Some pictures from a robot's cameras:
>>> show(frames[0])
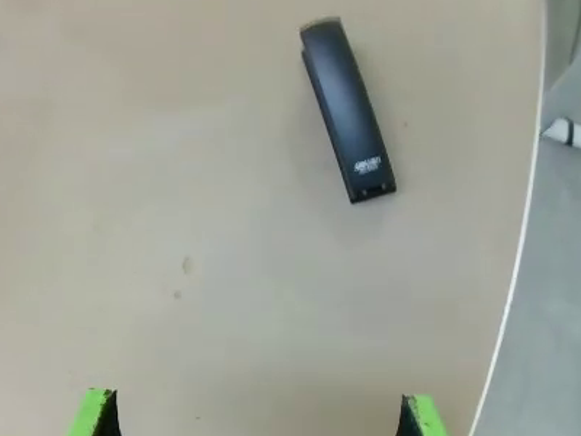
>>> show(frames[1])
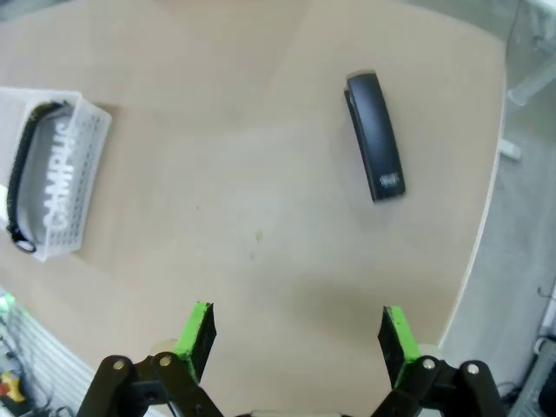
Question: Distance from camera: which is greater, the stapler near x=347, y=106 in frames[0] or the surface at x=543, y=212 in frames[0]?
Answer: Probably the surface at x=543, y=212 in frames[0].

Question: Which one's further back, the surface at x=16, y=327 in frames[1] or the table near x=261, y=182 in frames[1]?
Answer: The surface at x=16, y=327 in frames[1] is further.

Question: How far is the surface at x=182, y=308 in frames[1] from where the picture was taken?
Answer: Its depth is about 35.1 cm.

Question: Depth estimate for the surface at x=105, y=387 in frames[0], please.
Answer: Somewhere near 36.1 cm.

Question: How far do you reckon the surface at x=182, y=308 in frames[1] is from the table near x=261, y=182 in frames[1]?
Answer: They're about 17.6 cm apart.

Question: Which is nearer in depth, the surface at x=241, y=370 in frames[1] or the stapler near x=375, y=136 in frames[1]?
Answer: The stapler near x=375, y=136 in frames[1] is nearer the lens.

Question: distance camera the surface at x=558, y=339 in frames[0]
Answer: The camera is 117.0 cm from the surface at x=558, y=339 in frames[0].

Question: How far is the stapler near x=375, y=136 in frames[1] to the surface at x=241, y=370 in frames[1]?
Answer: 28.9 cm

